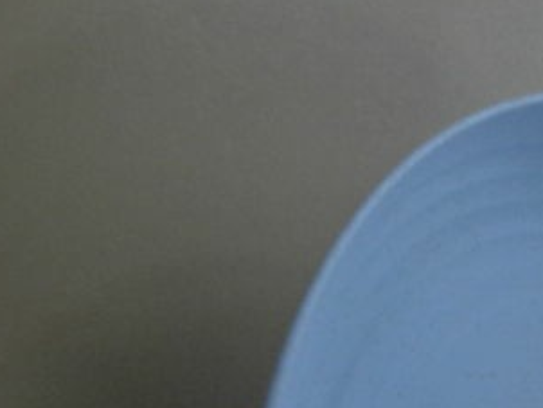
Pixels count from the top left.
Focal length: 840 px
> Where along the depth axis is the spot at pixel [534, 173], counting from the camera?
Roughly 8.7 inches.
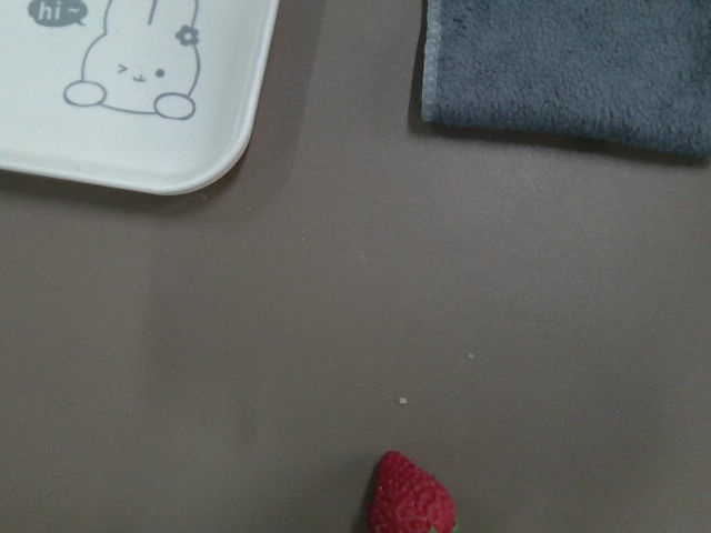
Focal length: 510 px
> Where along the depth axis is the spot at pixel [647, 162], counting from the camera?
Roughly 8.3 inches.
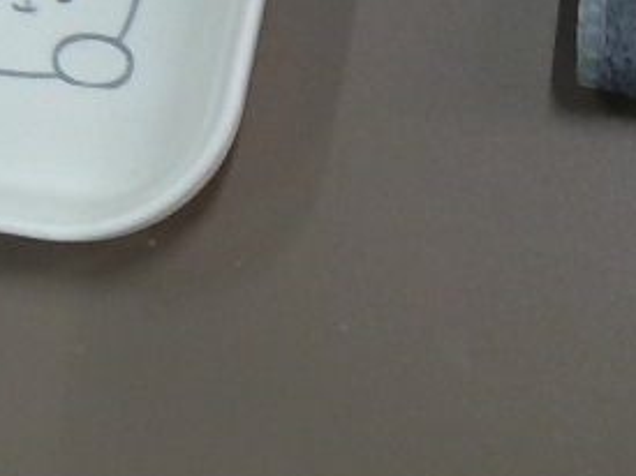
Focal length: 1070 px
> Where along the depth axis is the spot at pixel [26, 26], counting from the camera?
Roughly 9.8 inches.
